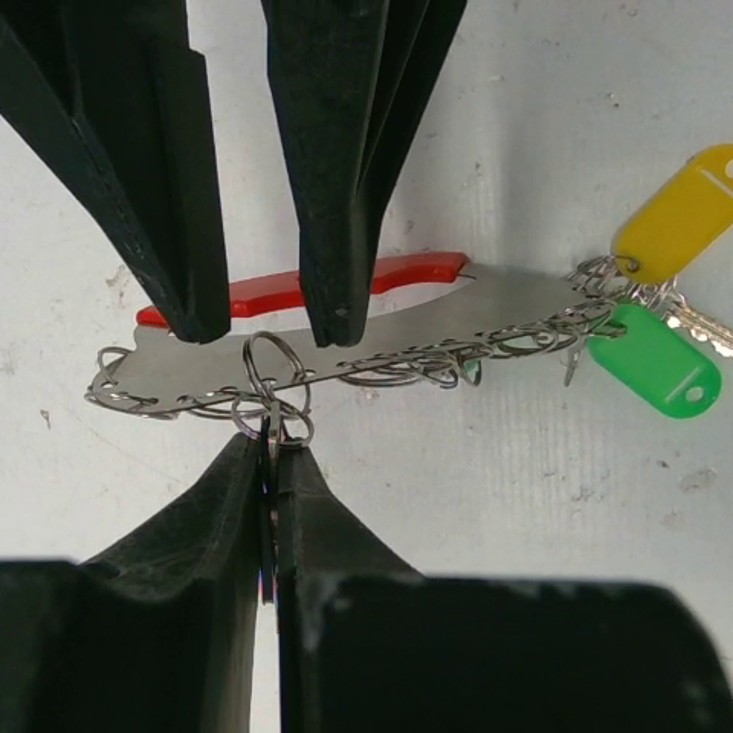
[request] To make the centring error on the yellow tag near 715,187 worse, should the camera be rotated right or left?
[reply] left
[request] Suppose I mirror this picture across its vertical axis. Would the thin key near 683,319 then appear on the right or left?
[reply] left
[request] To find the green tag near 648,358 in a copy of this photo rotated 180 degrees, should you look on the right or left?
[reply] left
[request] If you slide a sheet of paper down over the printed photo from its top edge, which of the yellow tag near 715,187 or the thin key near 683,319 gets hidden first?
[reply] the yellow tag
